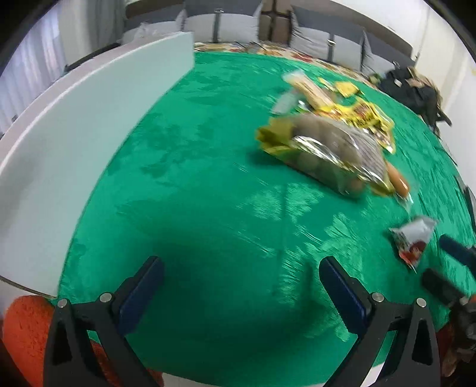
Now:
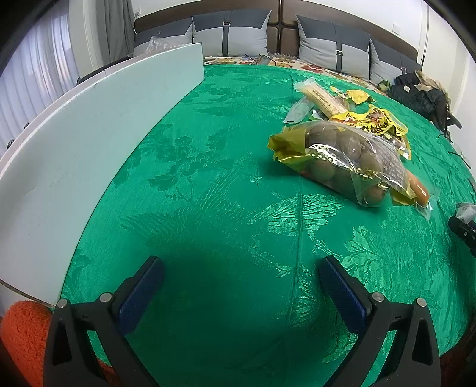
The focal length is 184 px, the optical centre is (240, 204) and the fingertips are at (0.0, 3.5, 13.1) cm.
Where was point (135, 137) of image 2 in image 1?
[126, 126]
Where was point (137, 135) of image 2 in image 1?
[128, 124]
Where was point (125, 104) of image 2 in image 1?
[118, 94]
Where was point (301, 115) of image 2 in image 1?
[287, 106]
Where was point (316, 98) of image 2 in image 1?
[304, 90]
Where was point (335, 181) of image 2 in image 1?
[318, 171]
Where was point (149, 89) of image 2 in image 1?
[140, 78]
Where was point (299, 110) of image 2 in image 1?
[286, 101]
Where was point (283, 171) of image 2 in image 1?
[269, 160]
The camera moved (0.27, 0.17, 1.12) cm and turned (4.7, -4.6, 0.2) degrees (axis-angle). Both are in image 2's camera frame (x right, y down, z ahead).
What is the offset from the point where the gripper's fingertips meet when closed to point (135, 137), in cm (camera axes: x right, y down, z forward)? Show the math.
Match in image 1: (126, 126)
Lens distortion: too large to triangulate
Depth by eye ~ 19.5 cm
Right of the camera ~ -13.4 cm
Down from the camera ~ -8.5 cm
Offset = (right, down, depth) - fingertips = (-13.4, -8.5, 19.5) - (0.0, 3.5, 13.1) = (-13.4, -12.0, 6.4) cm
Would closing now pinch that exact spot? no
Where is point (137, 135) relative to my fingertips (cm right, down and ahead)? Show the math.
Match in image 1: (128, 124)
Lens distortion: too large to triangulate
Depth by eye ~ 19.7 cm
Right of the camera ~ -13.2 cm
Down from the camera ~ -8.8 cm
Offset = (right, down, depth) - fingertips = (-13.2, -8.8, 19.7) - (0.0, 3.5, 13.1) = (-13.2, -12.3, 6.6) cm
Would closing now pinch that exact spot? no
